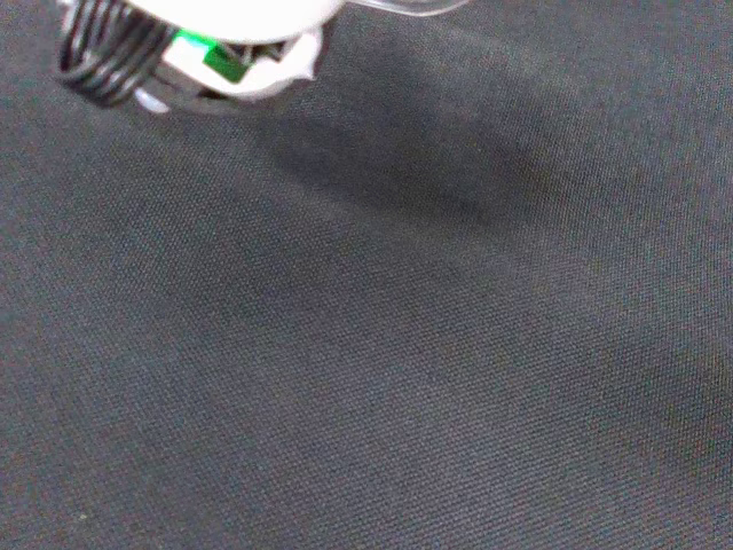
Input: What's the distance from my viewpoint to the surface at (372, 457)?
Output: The camera is 12.1 cm from the surface at (372, 457).
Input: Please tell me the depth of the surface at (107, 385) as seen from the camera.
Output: Depth: 12.0 cm.
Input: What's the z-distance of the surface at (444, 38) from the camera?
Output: Its depth is about 17.2 cm.
